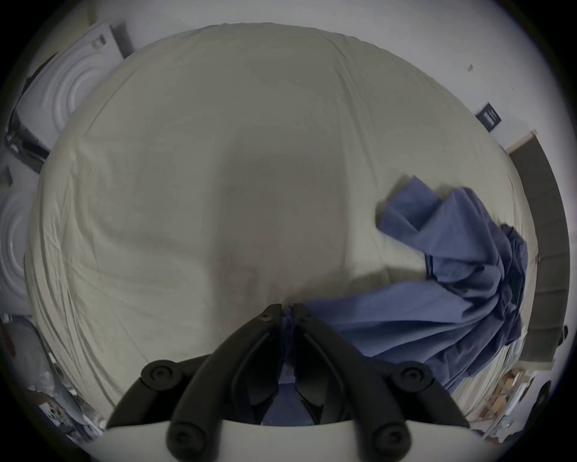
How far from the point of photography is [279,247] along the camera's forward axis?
12.9cm

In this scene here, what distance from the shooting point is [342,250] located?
13.2 cm

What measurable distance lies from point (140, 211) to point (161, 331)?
0.111m

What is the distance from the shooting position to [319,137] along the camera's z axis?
15.3cm

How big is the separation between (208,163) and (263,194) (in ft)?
0.197

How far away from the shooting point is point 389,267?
0.137m

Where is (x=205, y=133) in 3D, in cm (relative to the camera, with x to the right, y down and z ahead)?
(-8.4, -9.9, 14.0)

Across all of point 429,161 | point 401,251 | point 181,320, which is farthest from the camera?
point 429,161

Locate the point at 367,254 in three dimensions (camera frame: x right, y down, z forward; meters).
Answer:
(0.067, 0.019, 0.133)

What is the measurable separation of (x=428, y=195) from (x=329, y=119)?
0.144 metres

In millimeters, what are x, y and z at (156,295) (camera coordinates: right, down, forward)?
(-112, 54, 110)

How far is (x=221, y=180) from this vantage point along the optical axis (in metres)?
0.134

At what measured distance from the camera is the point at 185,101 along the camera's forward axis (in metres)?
0.147

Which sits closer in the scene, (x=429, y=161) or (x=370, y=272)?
(x=370, y=272)

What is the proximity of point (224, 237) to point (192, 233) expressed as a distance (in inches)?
1.09

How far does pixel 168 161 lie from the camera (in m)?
0.131

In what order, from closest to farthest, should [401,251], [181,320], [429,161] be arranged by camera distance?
[181,320], [401,251], [429,161]

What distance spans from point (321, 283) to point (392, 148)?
0.574 ft

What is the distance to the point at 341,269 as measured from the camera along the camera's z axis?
0.426 ft

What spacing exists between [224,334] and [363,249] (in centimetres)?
13.2

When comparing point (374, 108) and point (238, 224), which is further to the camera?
point (374, 108)

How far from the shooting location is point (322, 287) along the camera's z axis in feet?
0.418

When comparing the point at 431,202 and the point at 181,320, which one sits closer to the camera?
the point at 181,320
